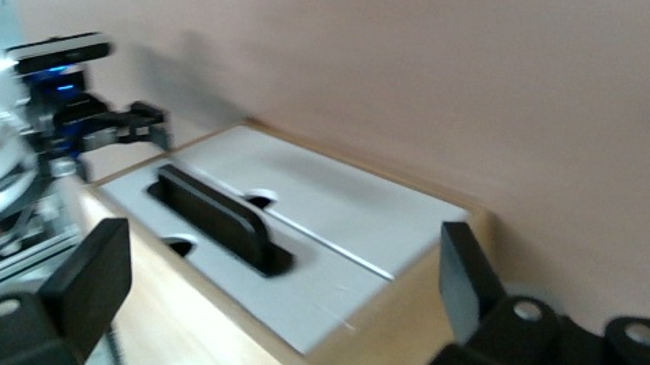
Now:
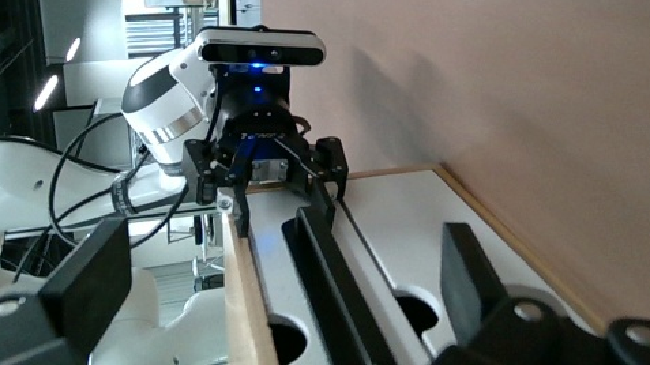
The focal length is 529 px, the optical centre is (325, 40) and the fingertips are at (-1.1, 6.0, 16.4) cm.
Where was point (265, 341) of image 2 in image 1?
[164, 250]
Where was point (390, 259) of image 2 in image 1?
[232, 180]
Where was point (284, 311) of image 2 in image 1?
[169, 233]
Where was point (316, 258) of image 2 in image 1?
[184, 190]
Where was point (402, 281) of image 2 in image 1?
[246, 188]
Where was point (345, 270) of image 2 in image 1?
[207, 186]
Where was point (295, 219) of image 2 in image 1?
[157, 181]
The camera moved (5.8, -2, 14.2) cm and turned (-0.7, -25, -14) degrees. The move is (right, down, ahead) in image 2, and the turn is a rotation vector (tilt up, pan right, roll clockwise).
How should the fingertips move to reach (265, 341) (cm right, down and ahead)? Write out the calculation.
Match in image 1: (164, 250)
Lens distortion: small
Corrected for the turn = (164, 250) rotated by (0.7, 25, 14) degrees = (355, 217)
Parallax in y = 217 - 341 = -124 px
Pixels from centre = 217 - 40 = 177 px
Depth = (focal length * move down - pixels from centre * move ahead) / parallax = (529 * (-2) - 177 * 14.2) / (-124) = (-1058 - 2513.4) / (-124) = -3571.4 / (-124) = 28.8 cm
Right of the camera: about -3.3 cm
Down from the camera: about 16.6 cm
Offset = (right, down, depth) - fingertips = (-3.3, 16.6, 28.8) - (-1.1, 6.0, 16.4) = (-2.2, 10.6, 12.4) cm
Would closing now pinch that exact spot? no
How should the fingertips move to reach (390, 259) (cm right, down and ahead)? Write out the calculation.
Match in image 1: (232, 180)
Lens distortion: small
Corrected for the turn = (232, 180) rotated by (0.7, 25, 14) degrees = (433, 176)
Parallax in y = 176 - 259 = -83 px
Pixels from centre = 176 - 40 = 136 px
Depth = (focal length * move down - pixels from centre * move ahead) / parallax = (529 * (-2) - 136 * 14.2) / (-83) = (-1058 - 1931.2) / (-83) = -2989.2 / (-83) = 36.0 cm
Right of the camera = (x - centre x) * depth / focal length = (390 - 325) * 36.0 / 529 = 4.4 cm
Down from the camera = (y - centre y) * depth / focal length = (259 - 40) * 36.0 / 529 = 14.9 cm
Offset = (right, down, depth) - fingertips = (4.4, 14.9, 36.0) - (-1.1, 6.0, 16.4) = (5.5, 8.9, 19.6) cm
Would closing now pinch that exact spot? no
